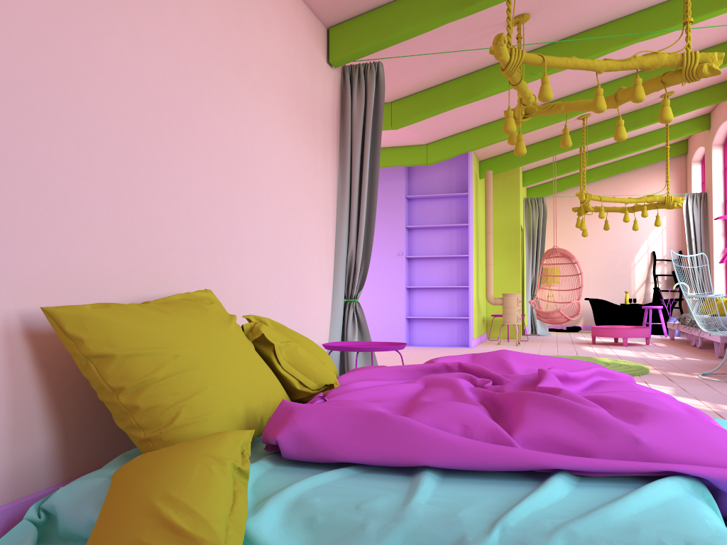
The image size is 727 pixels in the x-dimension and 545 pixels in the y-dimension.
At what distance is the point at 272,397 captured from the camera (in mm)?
2535

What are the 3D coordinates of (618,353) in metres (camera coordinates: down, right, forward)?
(1.00, 3.48, 8.62)

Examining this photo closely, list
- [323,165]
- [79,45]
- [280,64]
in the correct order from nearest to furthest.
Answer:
[79,45] → [280,64] → [323,165]

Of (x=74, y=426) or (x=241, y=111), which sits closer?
(x=74, y=426)

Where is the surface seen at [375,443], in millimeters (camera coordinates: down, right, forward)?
(519, 39, 1999)

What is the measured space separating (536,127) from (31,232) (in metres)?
7.46

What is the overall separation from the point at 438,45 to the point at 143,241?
4045 millimetres

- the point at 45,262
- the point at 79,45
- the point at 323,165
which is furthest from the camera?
the point at 323,165

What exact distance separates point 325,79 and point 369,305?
5.30 metres

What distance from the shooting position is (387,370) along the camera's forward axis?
3057mm

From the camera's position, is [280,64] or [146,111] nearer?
[146,111]

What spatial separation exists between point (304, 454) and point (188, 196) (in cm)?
159

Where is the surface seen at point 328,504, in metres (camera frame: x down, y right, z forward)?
(0.64, -0.10, 1.79)

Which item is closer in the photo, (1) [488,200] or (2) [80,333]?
(2) [80,333]

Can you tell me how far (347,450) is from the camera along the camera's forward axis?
2011mm

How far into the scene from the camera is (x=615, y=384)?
280 centimetres

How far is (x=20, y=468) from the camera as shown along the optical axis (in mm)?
2122

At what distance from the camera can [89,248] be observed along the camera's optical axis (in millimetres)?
2443

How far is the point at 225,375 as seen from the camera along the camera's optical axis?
7.41ft

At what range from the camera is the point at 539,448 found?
1.99m

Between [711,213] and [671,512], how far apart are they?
37.7 ft

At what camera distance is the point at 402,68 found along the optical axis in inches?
243

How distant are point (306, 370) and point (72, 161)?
4.19 ft
